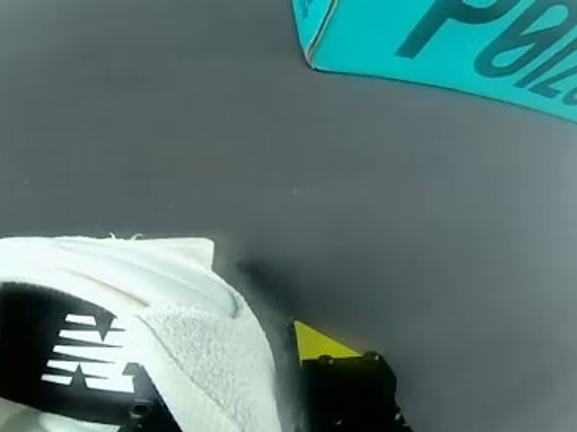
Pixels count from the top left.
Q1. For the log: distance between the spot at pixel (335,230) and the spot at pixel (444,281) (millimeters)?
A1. around 79 millimeters

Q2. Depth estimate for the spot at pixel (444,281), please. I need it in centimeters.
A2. around 18.6 centimeters

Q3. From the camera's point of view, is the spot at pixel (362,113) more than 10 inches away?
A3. no

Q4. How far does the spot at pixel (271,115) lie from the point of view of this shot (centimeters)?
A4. around 18.1 centimeters

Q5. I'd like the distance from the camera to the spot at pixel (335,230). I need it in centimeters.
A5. around 17.6 centimeters

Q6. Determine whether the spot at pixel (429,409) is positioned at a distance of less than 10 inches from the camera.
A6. yes

